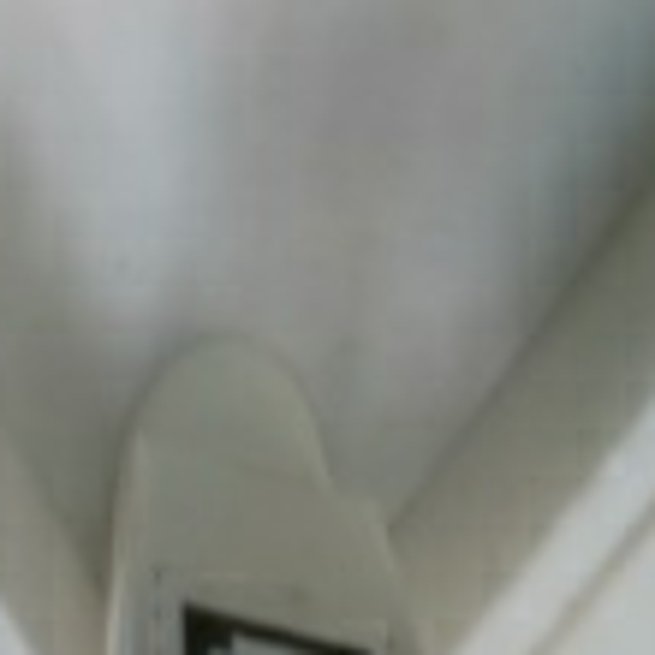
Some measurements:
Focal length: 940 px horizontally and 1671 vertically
the spot at <425, 526> camera depth	142 millimeters.
the spot at <211, 68> camera depth	132 millimeters.
the spot at <449, 241> camera depth	142 millimeters.
the spot at <288, 223> camera depth	137 millimeters.
the spot at <139, 640> camera depth	85 millimeters.
the spot at <300, 598> camera depth	99 millimeters.
est. distance the spot at <288, 223> to the spot at <139, 640>	59 millimeters.
sensor-to-spot at <419, 455> distance	147 millimeters.
